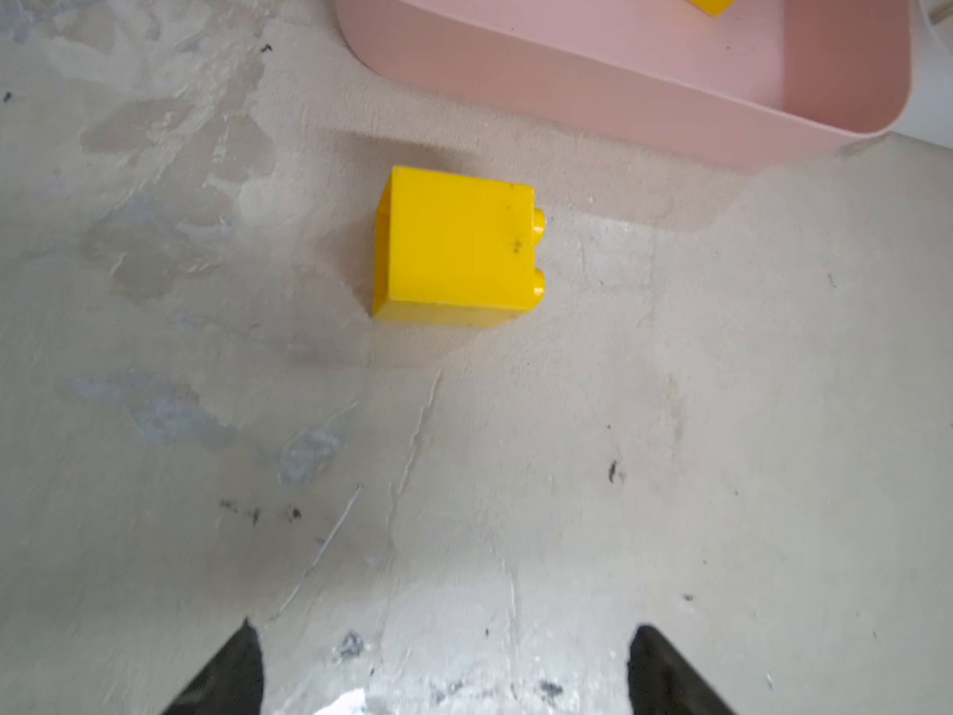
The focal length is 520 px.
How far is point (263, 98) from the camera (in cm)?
15.3
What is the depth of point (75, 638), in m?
0.129
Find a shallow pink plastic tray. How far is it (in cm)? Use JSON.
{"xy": [507, 5], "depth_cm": 17.5}
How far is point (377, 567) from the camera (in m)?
0.149
